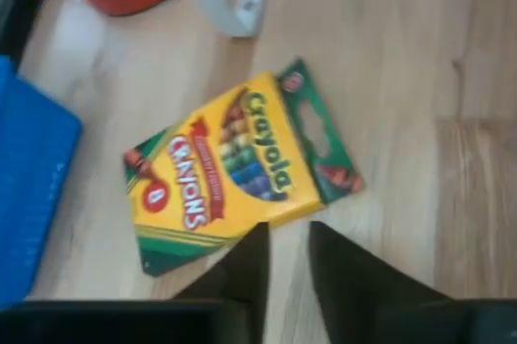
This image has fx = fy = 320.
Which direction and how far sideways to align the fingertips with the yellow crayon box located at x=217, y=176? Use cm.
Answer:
3.1 cm to the left.
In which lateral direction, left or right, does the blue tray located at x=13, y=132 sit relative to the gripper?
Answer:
It's left for the blue tray located at x=13, y=132.
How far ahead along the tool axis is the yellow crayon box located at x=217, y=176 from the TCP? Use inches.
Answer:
Still 1.8 in.
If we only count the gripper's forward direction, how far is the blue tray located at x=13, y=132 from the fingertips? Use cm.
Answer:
Close to 7.7 cm.
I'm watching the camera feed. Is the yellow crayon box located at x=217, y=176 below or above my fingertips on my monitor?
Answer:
In the image, the yellow crayon box located at x=217, y=176 is above the fingertips.
